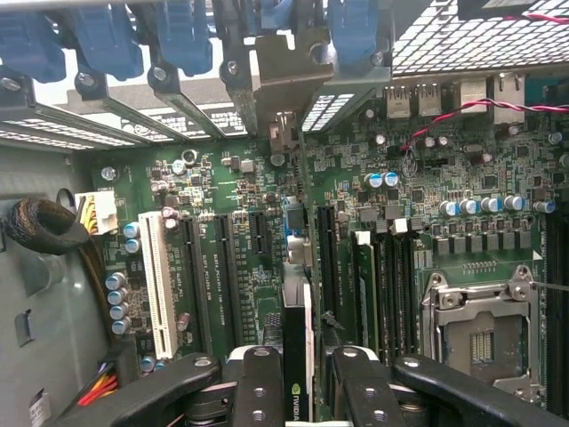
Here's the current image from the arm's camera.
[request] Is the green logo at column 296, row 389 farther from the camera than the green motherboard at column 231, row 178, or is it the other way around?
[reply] The green motherboard
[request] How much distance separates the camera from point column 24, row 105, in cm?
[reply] About 9.8 cm
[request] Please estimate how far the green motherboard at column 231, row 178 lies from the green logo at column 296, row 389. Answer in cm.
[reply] About 12.5 cm
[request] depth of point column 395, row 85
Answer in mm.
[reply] About 187 mm
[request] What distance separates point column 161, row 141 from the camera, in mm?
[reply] About 198 mm
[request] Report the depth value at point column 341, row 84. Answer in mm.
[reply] About 101 mm
